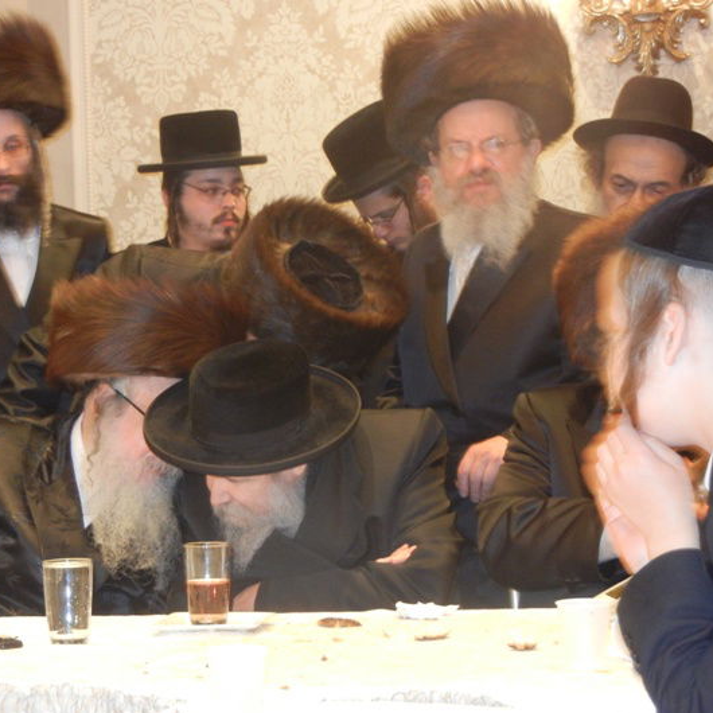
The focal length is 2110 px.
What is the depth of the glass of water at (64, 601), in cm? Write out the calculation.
Opposite edges: (67, 558), (67, 644)
True span ≈ 12.7 cm
Apparent span = 644 − 558 = 86 px
Distance = focal length × true span / apparent span = 2110 × 12.7 / 86 = 311.6 cm
